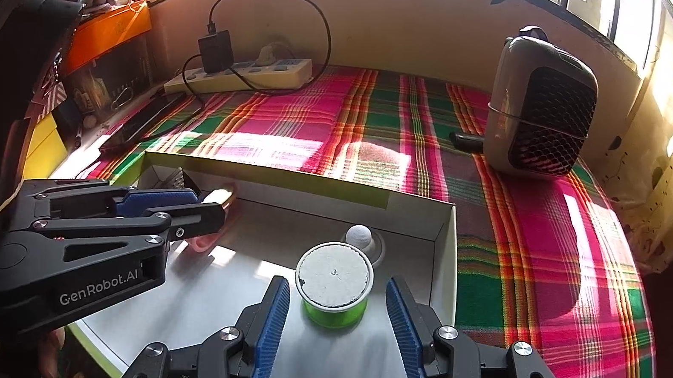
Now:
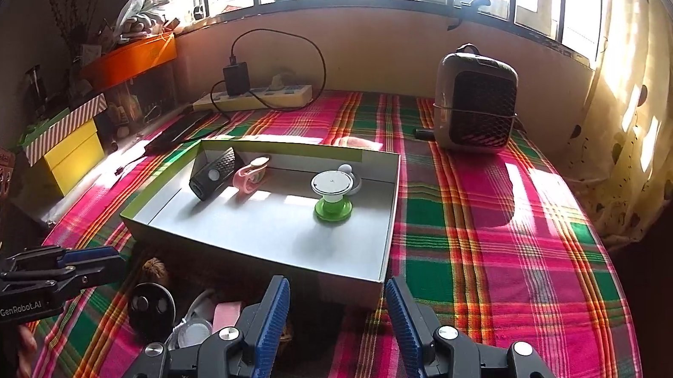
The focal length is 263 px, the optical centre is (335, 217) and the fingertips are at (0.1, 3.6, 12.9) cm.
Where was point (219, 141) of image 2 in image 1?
[167, 155]
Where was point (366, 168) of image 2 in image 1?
[392, 218]
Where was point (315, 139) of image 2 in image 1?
[311, 144]
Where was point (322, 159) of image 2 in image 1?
[319, 197]
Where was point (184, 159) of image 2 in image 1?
[126, 178]
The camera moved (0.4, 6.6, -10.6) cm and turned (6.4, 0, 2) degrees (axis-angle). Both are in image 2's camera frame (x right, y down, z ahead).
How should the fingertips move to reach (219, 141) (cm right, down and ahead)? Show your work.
Same point in image 1: (167, 155)
Lens distortion: too large to triangulate
Depth: about 28.4 cm
Right of the camera: about -13.9 cm
Down from the camera: about -9.1 cm
From the fingertips = (right, down, depth) - fingertips = (-13.9, -9.1, 28.4) - (0.1, 3.6, 12.9) = (-14.0, -12.7, 15.5) cm
Between the fingers? no
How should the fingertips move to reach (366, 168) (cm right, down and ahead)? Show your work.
Same point in image 1: (392, 218)
Lens distortion: small
Corrected for the turn = (392, 218) rotated by (-6.4, 0, -2) degrees = (393, 245)
Disparity in y = 245 - 168 = 77 px
Pixels from centre = 245 - 217 = 28 px
Depth = (focal length * move down - pixels from centre * move ahead) / disparity = (263 * 6.6 - 28 * (-10.6)) / 77 = (1735.8 - (-296.8)) / 77 = 2032.6 / 77 = 26.4 cm
Right of the camera = (x - centre x) * depth / focal length = (366 - 335) * 26.4 / 263 = 3.1 cm
Down from the camera = (y - centre y) * depth / focal length = (168 - 217) * 26.4 / 263 = -4.9 cm
From the fingertips = (right, down, depth) - fingertips = (3.1, -4.9, 26.4) - (0.1, 3.6, 12.9) = (3.0, -8.5, 13.5) cm
Between the fingers? no
